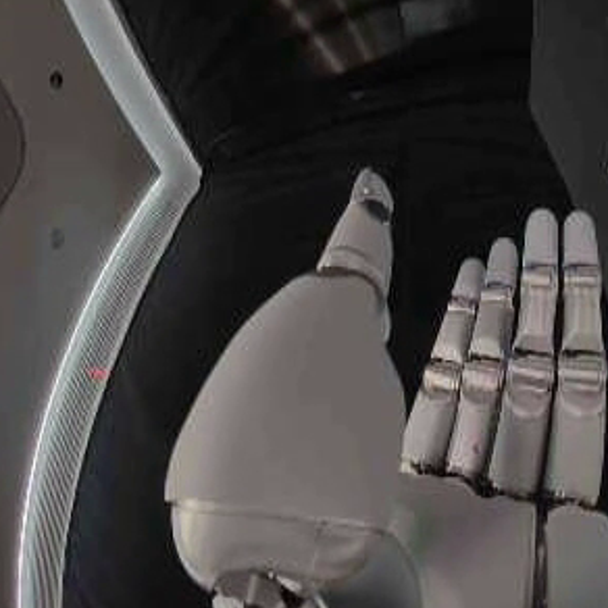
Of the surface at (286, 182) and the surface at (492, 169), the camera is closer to the surface at (492, 169).
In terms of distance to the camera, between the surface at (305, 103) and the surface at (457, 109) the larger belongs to the surface at (305, 103).
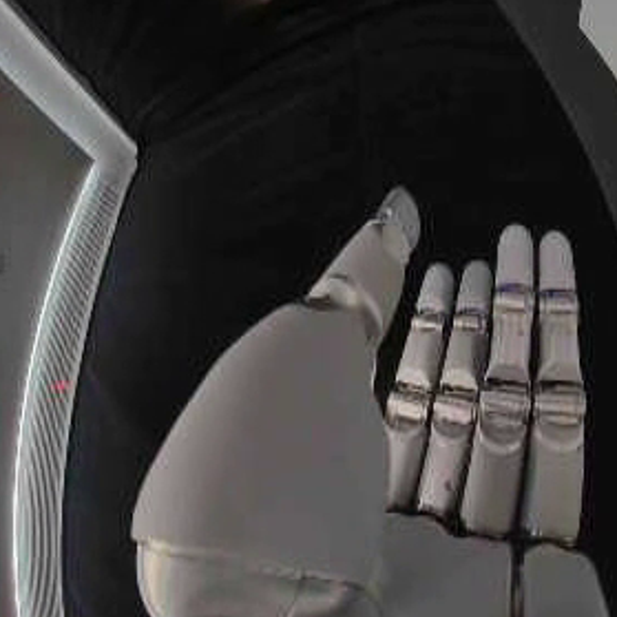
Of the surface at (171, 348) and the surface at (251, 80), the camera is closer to the surface at (171, 348).
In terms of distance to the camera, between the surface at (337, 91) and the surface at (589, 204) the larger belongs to the surface at (337, 91).
